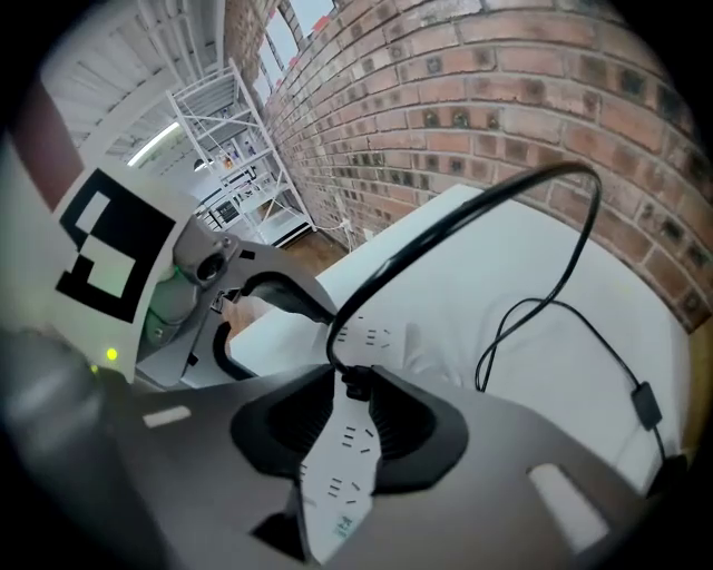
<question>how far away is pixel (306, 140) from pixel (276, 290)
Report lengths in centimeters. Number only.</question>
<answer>109.3</answer>
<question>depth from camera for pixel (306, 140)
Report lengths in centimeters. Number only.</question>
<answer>79.8</answer>
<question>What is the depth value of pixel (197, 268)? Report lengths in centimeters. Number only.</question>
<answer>6.3</answer>
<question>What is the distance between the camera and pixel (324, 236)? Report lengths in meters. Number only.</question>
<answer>1.844</answer>
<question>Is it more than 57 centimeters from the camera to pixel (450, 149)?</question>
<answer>nope</answer>
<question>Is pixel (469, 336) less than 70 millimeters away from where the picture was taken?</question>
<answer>nope</answer>
